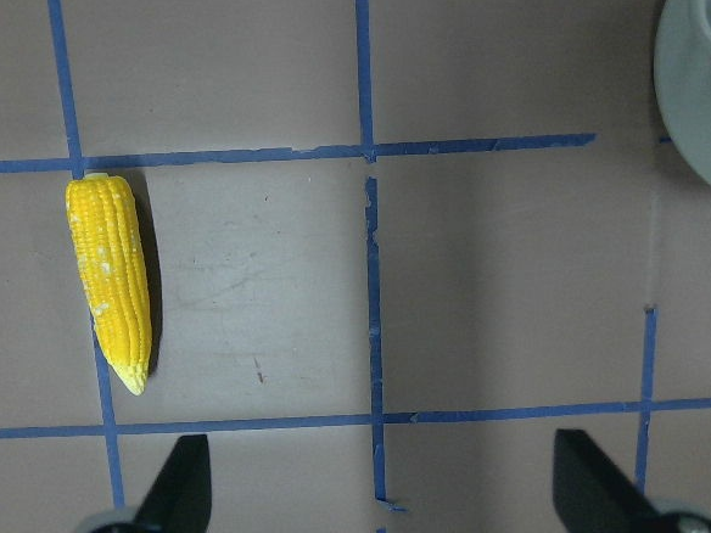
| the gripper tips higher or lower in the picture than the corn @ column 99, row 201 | lower |
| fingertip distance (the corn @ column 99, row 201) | 33.6 centimetres |
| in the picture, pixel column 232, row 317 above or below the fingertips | above |
